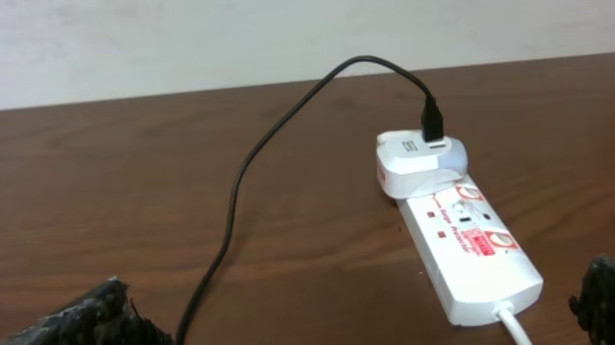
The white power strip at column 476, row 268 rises 2.8 centimeters from the table.
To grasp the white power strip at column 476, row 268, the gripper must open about 6.6 centimeters.
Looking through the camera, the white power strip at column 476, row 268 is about 28.8 centimeters away.
